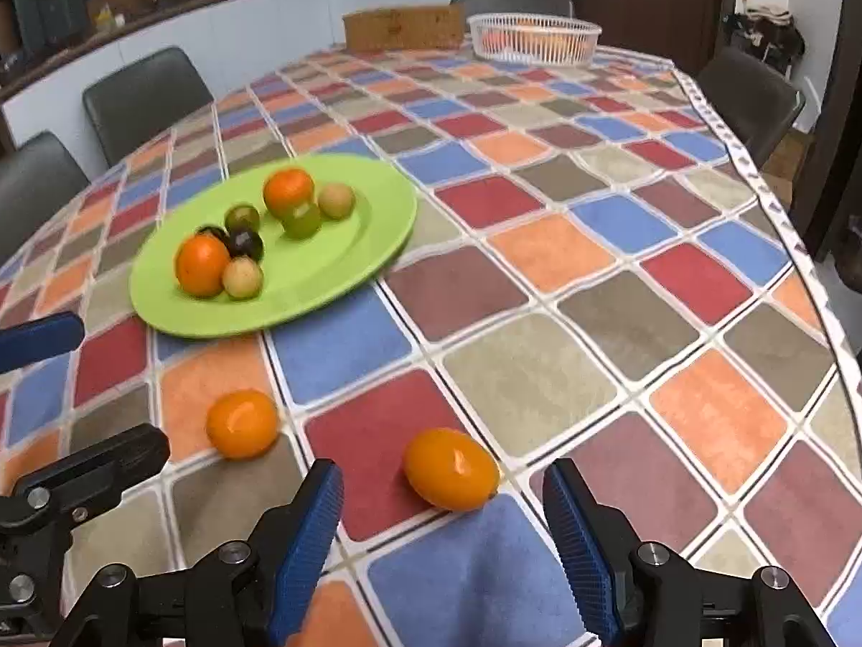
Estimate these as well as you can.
With respect to the green plate @ (311, 272), the white basket @ (502, 36) is positioned to the right in the frame.
The orange @ (450, 469) lies, in relation to the green plate @ (311, 272), on the right side of it in the image.
the depth move for the green plate @ (311, 272) to reach the white basket @ (502, 36), relative to the camera, is farther
Against the orange @ (450, 469), in depth from the camera, the white basket @ (502, 36) is farther.
